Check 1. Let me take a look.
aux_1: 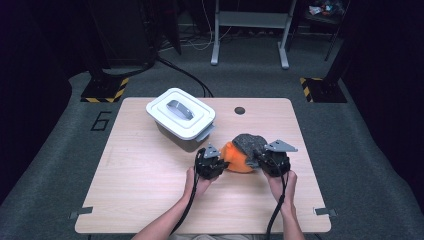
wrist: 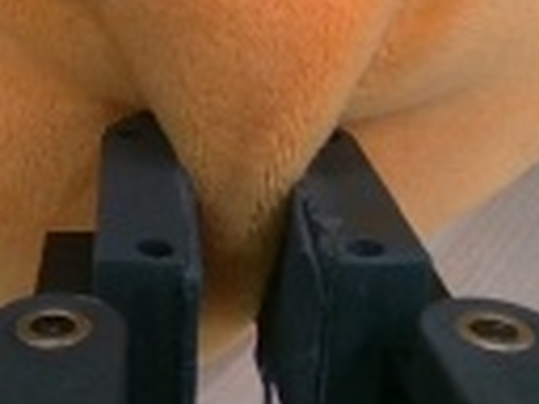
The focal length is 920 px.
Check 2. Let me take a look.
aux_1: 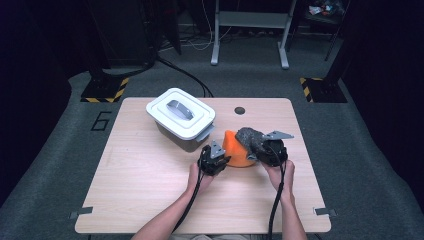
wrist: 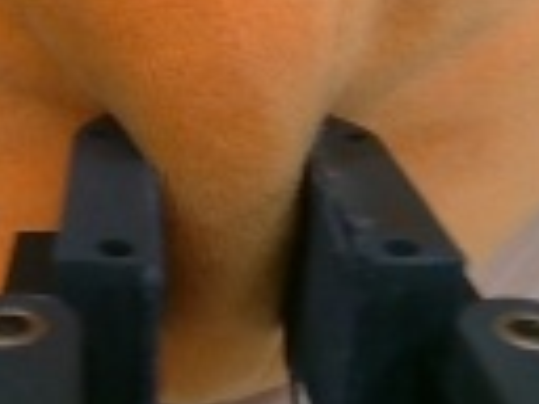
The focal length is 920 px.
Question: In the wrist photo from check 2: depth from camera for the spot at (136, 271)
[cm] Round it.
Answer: The image puts the spot at (136, 271) at a depth of 7 cm.

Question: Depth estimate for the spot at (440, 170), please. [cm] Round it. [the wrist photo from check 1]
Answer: The distance from the camera to the spot at (440, 170) is 13 cm.

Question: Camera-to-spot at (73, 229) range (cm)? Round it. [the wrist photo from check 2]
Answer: The camera depth at the spot at (73, 229) is 8 cm.

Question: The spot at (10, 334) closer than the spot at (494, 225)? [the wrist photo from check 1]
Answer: yep

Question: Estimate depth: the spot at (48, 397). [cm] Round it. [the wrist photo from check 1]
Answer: The camera sees the spot at (48, 397) at a depth of 6 cm.

